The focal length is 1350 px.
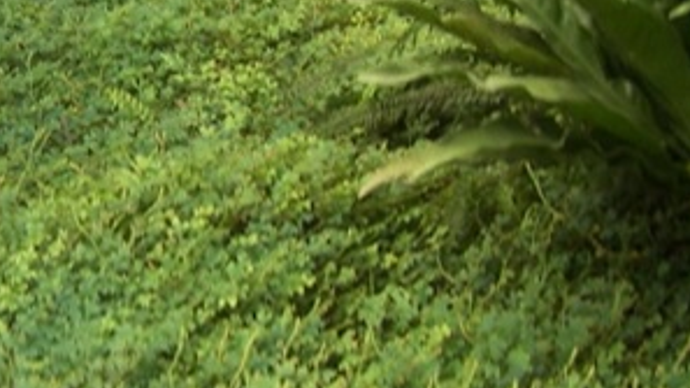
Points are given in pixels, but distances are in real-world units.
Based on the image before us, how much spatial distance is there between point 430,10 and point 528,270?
51 centimetres

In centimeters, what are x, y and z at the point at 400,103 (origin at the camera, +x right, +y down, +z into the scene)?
(11, -18, 263)

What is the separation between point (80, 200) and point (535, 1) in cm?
89

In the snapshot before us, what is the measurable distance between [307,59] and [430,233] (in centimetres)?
71

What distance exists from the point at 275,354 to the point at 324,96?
811 mm

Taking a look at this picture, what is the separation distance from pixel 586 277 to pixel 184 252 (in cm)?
68

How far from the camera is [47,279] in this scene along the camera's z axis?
89.5 inches

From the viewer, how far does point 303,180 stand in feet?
8.22

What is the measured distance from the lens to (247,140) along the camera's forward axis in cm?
269

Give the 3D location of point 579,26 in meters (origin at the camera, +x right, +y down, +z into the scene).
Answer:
(0.41, -0.29, 2.39)

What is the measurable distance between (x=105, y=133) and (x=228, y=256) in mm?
558

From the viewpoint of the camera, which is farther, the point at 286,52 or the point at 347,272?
the point at 286,52

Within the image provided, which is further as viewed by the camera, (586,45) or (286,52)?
(286,52)

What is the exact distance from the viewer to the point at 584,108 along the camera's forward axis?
2.29 metres

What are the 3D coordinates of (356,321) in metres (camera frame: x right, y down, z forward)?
(0.02, 0.21, 2.23)

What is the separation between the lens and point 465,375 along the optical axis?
2070 mm

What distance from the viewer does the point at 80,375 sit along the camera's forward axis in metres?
2.04

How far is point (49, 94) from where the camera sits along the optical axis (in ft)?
9.40

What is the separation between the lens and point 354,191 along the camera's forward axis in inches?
96.7

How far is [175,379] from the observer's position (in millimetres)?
2061

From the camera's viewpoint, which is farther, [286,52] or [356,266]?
[286,52]
